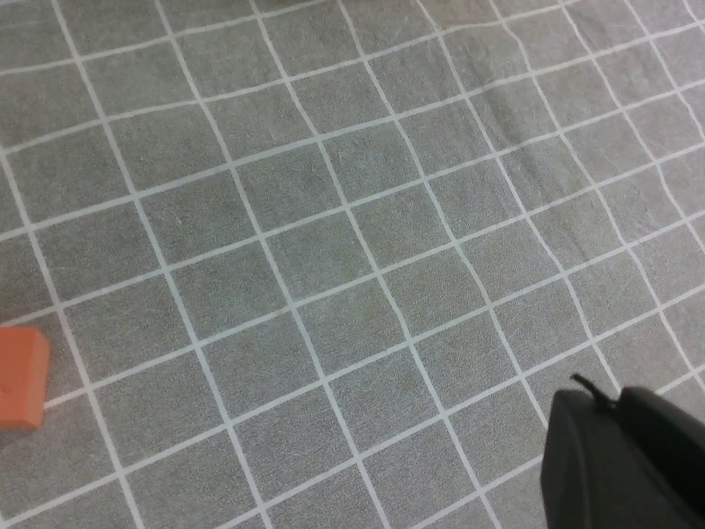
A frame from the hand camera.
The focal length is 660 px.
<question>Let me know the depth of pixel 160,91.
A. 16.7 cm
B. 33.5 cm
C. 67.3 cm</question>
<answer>B.</answer>
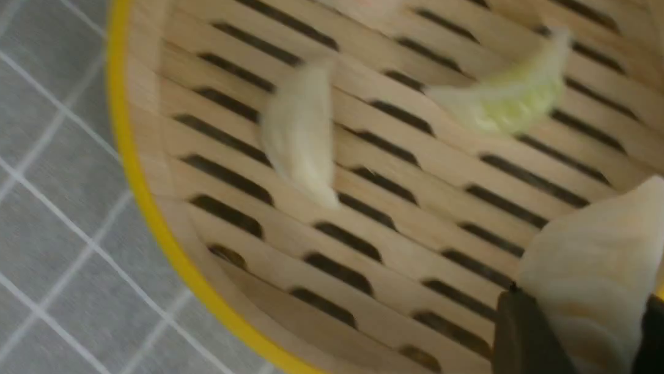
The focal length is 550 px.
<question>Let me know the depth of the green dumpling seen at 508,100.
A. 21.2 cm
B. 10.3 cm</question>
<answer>A.</answer>
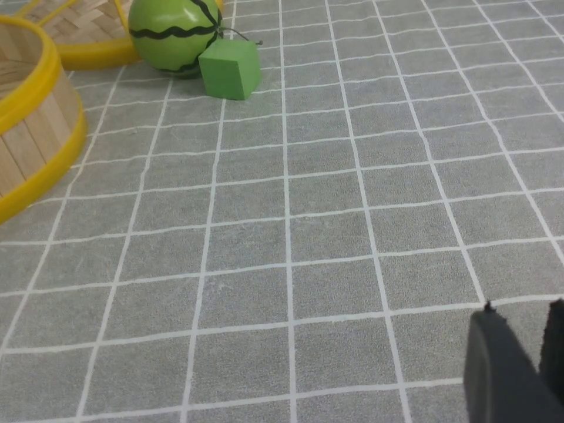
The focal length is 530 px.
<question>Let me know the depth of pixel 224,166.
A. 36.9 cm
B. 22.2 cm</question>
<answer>A.</answer>
